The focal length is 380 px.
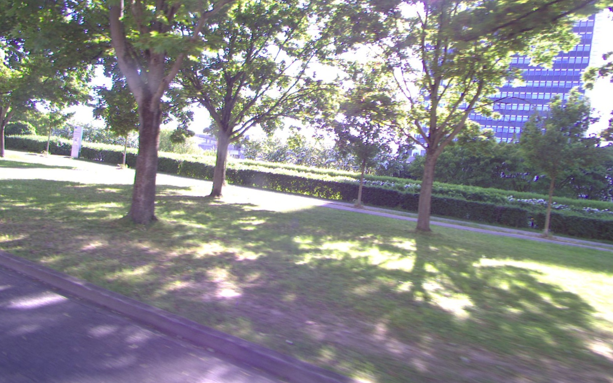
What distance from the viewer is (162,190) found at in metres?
20.0

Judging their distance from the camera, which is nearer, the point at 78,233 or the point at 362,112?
the point at 78,233

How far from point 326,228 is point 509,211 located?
16.5 metres

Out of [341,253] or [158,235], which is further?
[341,253]

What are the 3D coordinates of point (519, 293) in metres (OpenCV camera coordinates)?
(3.74, 1.72, 6.66)

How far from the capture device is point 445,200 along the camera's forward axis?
25.0 metres

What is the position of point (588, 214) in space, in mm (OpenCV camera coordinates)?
(19668, 1514, 26478)

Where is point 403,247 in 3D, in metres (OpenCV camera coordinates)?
(2.71, 1.49, 10.57)

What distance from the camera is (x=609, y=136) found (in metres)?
15.3

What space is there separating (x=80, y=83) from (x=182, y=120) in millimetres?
11110

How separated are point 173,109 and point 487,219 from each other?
2086 centimetres

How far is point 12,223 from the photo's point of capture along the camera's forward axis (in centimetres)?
713

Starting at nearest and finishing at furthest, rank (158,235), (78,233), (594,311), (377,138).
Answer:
(594,311) → (78,233) → (158,235) → (377,138)

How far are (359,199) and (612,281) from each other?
49.0 ft

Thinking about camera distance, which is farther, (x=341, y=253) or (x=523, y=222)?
(x=523, y=222)

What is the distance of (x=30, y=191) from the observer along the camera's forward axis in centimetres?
1227

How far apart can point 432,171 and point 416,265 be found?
7176 mm

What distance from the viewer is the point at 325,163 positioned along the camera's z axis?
4868cm

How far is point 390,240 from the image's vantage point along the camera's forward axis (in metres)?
11.8

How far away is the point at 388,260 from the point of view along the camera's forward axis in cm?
839

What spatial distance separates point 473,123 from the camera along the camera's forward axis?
693 inches

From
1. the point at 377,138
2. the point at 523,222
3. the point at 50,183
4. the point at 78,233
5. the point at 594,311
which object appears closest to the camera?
the point at 594,311

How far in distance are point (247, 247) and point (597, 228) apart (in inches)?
940
